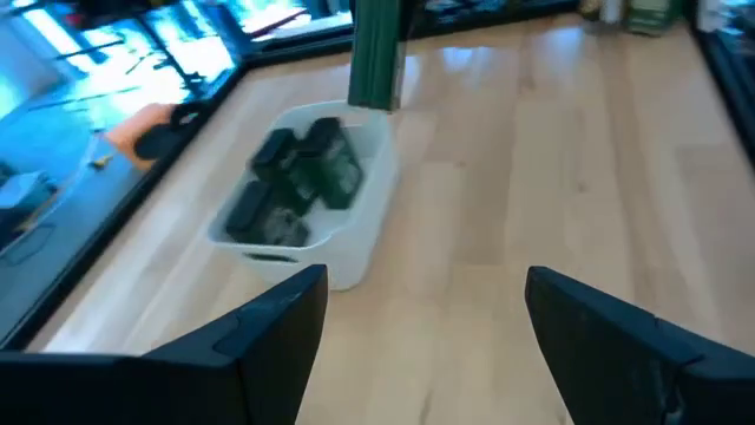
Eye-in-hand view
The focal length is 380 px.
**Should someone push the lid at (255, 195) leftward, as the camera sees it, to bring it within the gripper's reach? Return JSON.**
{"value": "no"}

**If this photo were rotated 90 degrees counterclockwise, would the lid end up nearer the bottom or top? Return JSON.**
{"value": "bottom"}

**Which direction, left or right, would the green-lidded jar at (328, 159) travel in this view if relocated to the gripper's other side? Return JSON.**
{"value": "right"}

